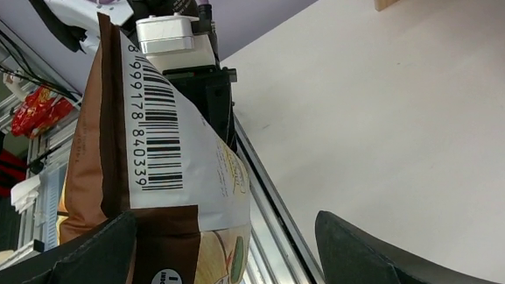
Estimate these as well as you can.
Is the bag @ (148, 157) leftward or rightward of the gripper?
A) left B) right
A
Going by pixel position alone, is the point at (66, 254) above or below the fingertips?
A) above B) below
B
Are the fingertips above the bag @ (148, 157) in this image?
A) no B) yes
A
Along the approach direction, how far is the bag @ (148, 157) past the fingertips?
17 mm
